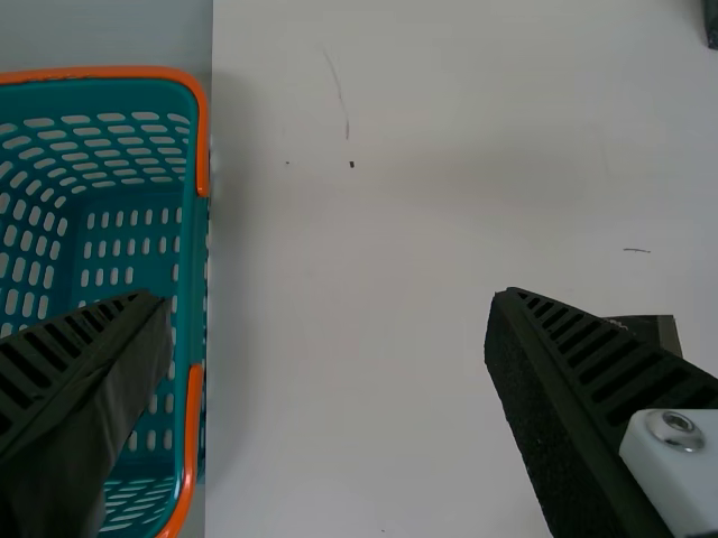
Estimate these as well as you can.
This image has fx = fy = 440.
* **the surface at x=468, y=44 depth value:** 42.9 cm
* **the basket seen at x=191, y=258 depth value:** 30.9 cm
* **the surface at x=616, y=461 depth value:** 6.5 cm
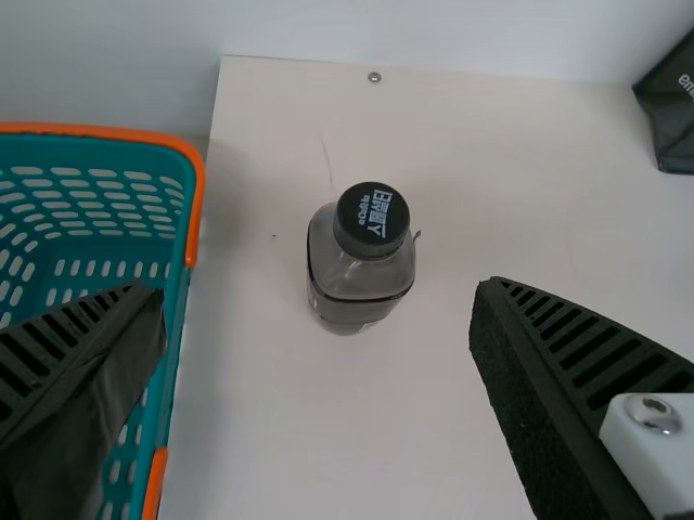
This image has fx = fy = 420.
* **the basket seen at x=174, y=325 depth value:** 30.1 cm
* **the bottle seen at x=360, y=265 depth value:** 23.0 cm
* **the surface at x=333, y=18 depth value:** 42.9 cm
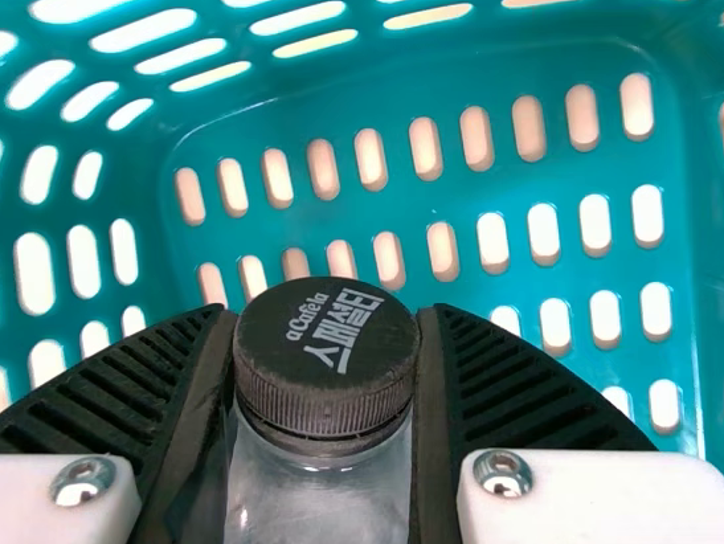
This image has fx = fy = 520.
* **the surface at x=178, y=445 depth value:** 7.9 cm
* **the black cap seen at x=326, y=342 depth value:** 10.7 cm
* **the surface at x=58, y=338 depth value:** 15.1 cm
